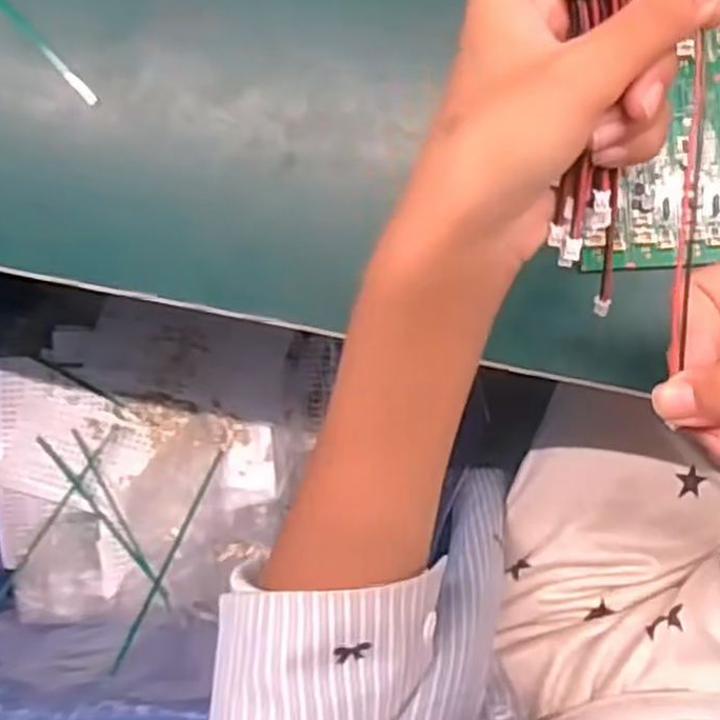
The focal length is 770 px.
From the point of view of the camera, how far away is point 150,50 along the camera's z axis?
0.39 meters

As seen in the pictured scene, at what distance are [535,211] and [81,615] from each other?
0.64 meters

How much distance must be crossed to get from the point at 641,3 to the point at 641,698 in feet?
1.13

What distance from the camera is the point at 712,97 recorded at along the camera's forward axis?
0.32 meters

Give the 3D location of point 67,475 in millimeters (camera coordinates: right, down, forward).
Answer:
(-231, 93, 736)

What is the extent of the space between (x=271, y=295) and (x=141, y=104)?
0.365 feet

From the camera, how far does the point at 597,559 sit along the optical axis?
45.6 cm

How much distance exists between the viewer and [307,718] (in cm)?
29.1

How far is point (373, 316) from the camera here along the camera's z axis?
252 millimetres

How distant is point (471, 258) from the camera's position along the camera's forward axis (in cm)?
23.3

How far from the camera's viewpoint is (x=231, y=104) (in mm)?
381

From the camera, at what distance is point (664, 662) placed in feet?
1.31

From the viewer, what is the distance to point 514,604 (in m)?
0.46

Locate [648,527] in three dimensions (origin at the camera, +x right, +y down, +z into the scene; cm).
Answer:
(17.7, 10.1, 44.8)

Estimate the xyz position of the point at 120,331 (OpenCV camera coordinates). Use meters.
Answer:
(-0.197, -0.029, 0.747)
